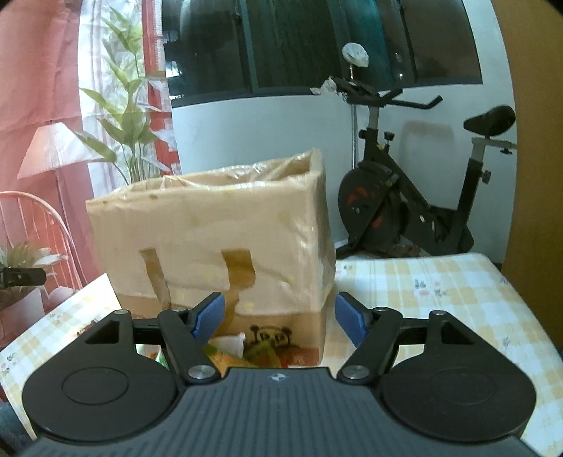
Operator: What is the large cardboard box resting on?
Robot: A checked tablecloth
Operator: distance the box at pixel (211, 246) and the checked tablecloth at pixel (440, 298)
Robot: 0.35 m
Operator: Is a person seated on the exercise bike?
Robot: No, it is unoccupied
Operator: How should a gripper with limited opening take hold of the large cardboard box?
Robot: Pinch one wall at its upper edge
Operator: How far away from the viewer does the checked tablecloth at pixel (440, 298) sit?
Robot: 0.35 m
